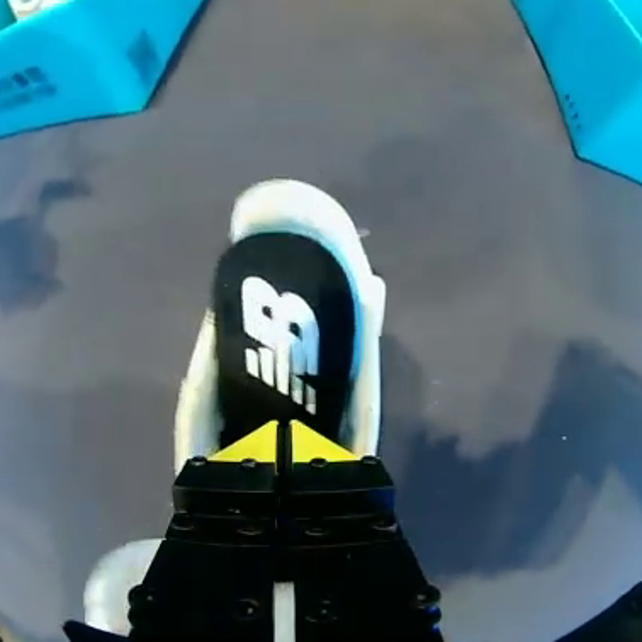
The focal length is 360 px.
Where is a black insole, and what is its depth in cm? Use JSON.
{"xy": [282, 291], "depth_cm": 12.4}
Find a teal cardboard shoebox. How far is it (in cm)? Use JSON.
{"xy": [89, 56], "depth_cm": 21.2}
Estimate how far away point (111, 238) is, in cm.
25.9
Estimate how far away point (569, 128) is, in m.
0.234
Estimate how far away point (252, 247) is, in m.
0.125
